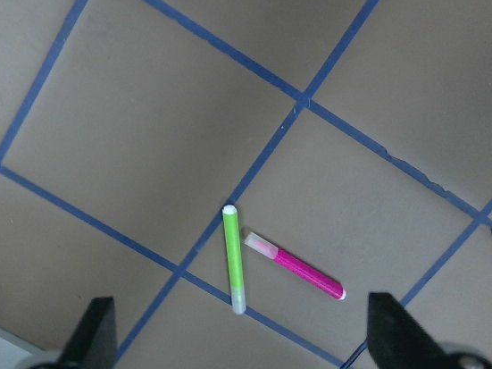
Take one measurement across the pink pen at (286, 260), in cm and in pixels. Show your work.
Real size ≈ 13.4 cm
Endpoints: (246, 236), (345, 295)
Size in pixels = √((345 - 246)² + (295 - 236)²) = 115 px
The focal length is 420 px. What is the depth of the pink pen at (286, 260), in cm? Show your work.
Distance from the camera = focal length · real size / size in pixels = 420 · 13.4 / 115 = 48.9 cm
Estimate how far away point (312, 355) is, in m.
0.505
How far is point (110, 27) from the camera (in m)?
0.409
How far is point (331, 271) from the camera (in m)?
0.474
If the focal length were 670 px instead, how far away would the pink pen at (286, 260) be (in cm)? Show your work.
Distance from the camera = focal length · real size / size in pixels = 670 · 13.4 / 115 = 78.1 cm
